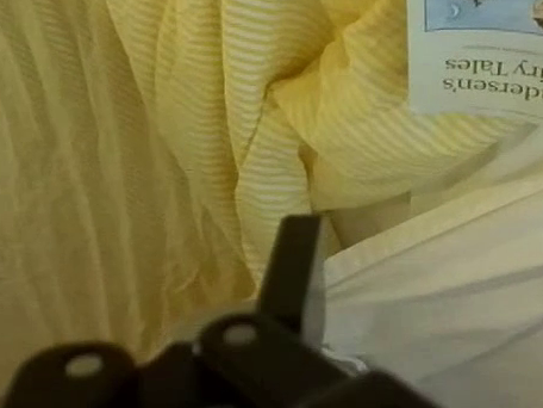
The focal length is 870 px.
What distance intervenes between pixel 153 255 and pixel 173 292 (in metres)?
0.050

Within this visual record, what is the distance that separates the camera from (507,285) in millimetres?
621

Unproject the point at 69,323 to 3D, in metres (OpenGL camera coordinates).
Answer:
(-0.259, -0.154, -1.212)

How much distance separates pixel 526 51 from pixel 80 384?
425mm

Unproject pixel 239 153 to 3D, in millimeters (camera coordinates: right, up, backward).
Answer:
(-24, 41, -704)

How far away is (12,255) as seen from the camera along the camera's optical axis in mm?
1195

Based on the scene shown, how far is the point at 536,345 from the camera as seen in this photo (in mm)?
656

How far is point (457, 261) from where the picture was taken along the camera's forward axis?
0.629 metres

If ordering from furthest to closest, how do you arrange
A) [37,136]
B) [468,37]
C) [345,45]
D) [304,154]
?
[37,136] > [304,154] > [345,45] > [468,37]

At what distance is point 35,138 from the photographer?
0.996 metres

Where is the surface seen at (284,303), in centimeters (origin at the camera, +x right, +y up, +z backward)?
(0.2, -1.5, -13.1)

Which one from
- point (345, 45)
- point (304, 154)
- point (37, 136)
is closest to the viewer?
point (345, 45)

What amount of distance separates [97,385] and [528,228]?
1.647 ft

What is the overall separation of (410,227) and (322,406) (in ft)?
1.829

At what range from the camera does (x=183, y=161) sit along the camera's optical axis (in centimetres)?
78.0

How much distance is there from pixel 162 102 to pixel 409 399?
660 mm

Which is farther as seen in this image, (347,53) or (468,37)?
(347,53)

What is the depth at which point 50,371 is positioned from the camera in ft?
0.366

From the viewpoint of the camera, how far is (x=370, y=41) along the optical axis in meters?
0.559

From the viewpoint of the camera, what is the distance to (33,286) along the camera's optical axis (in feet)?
3.981

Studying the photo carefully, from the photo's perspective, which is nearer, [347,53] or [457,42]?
[457,42]

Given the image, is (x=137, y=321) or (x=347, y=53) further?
(x=137, y=321)

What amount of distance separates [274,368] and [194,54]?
1.915 feet
